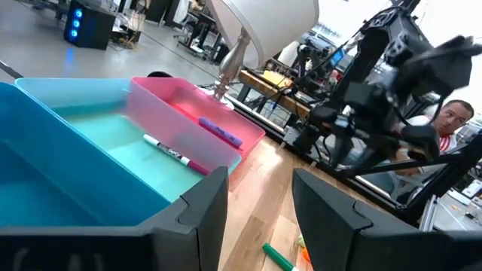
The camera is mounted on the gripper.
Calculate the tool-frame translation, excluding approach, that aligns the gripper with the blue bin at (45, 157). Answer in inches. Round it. Move the gripper 9 in left and 2 in down.
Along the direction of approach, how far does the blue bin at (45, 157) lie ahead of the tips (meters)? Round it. 0.14 m more.
